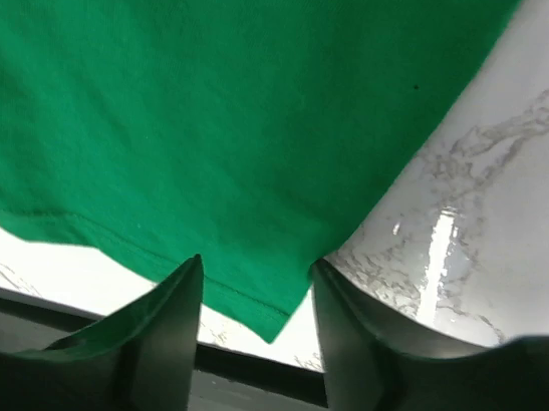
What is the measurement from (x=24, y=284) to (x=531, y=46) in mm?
297

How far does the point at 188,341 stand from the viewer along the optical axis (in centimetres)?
11.3

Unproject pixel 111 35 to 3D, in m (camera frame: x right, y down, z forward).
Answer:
(-0.047, -0.049, 0.112)

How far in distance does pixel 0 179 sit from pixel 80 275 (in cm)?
8.1

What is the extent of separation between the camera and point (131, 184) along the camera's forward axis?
0.495ft

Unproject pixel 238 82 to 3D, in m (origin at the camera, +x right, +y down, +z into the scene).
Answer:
(-0.010, -0.034, 0.110)

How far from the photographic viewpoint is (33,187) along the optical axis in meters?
0.163

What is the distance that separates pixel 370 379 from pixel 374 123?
0.065 m

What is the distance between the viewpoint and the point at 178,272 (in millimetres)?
126

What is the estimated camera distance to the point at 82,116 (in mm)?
136

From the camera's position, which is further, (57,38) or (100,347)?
(57,38)

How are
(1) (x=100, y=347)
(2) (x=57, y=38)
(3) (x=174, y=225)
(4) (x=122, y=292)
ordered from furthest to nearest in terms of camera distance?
1. (4) (x=122, y=292)
2. (3) (x=174, y=225)
3. (2) (x=57, y=38)
4. (1) (x=100, y=347)

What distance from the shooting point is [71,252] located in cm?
20.8

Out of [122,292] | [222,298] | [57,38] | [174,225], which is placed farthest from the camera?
[122,292]

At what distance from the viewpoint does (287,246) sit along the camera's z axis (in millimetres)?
147

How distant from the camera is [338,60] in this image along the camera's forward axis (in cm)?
9.9

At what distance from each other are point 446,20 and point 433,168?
0.039 metres

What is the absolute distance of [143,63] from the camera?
0.377ft

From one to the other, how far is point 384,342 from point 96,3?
0.112 meters

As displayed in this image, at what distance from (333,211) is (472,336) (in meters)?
0.076

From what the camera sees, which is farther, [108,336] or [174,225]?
[174,225]

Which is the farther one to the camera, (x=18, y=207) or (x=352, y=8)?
(x=18, y=207)

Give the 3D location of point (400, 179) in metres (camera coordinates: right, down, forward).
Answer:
(0.037, -0.007, 0.116)
